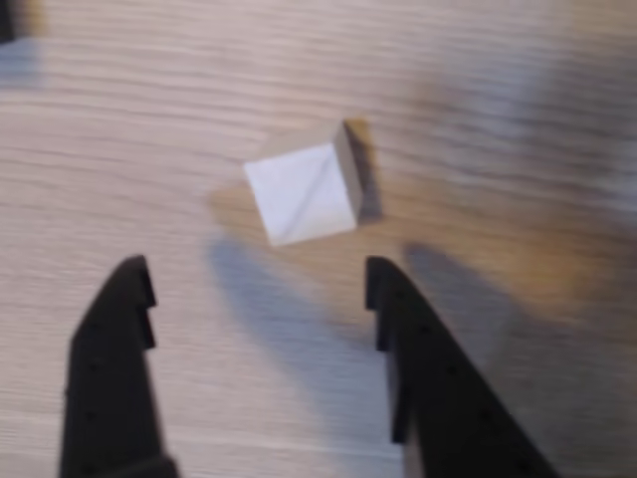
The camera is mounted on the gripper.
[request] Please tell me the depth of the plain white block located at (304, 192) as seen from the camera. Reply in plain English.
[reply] The camera is 0.126 m from the plain white block located at (304, 192).
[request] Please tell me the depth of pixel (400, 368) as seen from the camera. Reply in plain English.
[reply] The camera is 0.086 m from pixel (400, 368).
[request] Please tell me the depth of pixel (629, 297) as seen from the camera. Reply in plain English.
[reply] The camera is 0.150 m from pixel (629, 297).
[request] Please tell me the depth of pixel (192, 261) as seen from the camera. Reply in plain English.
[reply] The camera is 0.170 m from pixel (192, 261).
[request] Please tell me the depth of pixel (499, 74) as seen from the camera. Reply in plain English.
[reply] The camera is 0.133 m from pixel (499, 74).
